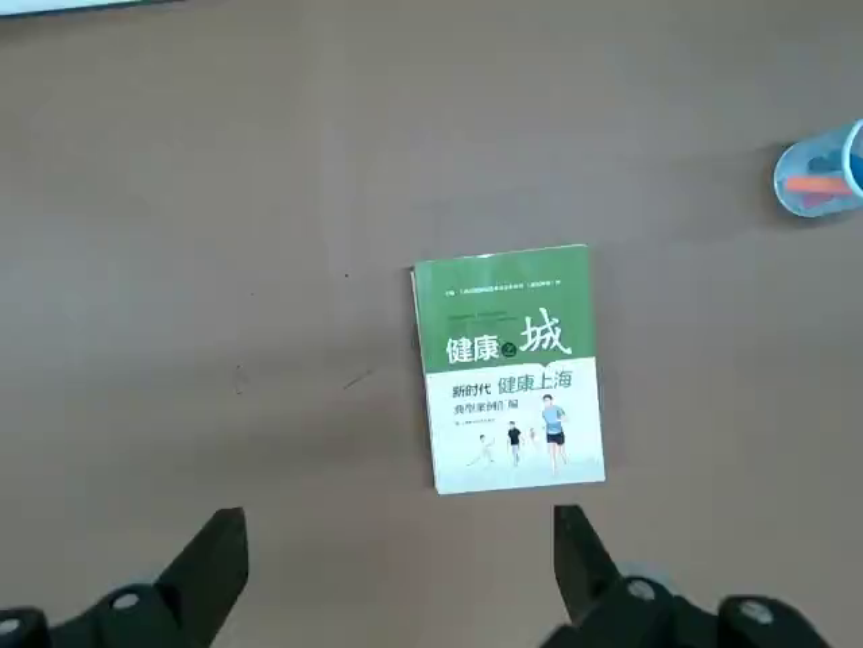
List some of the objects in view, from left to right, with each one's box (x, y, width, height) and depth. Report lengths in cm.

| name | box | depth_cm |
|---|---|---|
| green and white book | [413, 246, 192, 248] | 52.7 |
| blue transparent cup | [774, 120, 89, 97] | 51.7 |
| orange marker | [785, 176, 69, 20] | 53.4 |

